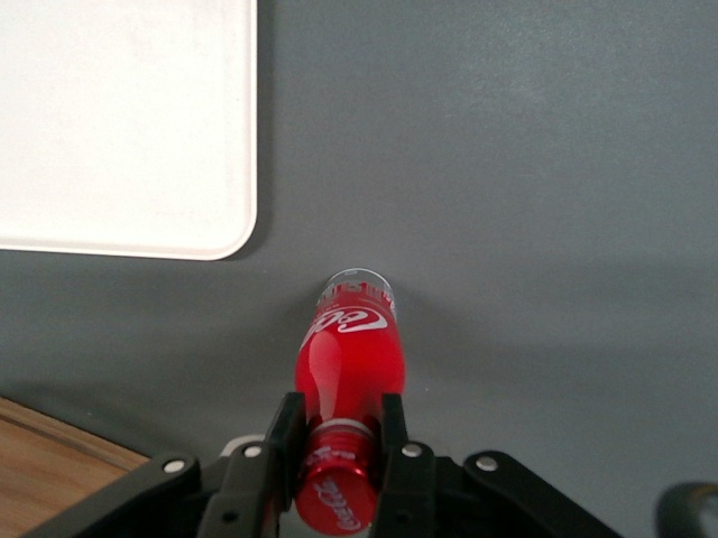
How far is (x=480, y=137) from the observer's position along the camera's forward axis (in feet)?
0.905

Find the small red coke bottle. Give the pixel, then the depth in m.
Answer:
(348, 364), 0.171 m

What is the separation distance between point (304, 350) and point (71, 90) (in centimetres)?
22.6

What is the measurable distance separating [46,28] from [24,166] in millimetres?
85

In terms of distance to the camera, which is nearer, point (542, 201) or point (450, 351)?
point (542, 201)

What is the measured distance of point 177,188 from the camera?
280mm

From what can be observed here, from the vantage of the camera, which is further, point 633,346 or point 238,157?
point 633,346

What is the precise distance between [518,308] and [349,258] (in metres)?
0.123

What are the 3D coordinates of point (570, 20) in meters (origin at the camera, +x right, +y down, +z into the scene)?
(0.126, -0.152, 0.262)

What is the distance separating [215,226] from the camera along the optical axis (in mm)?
285

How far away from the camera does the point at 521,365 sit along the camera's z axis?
1.017 ft

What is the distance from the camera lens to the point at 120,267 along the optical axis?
11.43 inches

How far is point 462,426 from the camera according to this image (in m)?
0.320

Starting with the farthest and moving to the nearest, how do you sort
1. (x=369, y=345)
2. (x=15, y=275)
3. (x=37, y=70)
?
(x=15, y=275) > (x=37, y=70) > (x=369, y=345)

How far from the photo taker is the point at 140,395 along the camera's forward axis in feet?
1.018

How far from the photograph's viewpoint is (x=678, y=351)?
1.016 ft

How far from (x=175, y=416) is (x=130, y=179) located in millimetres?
170

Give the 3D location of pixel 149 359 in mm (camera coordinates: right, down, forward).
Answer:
(-152, 64, 305)
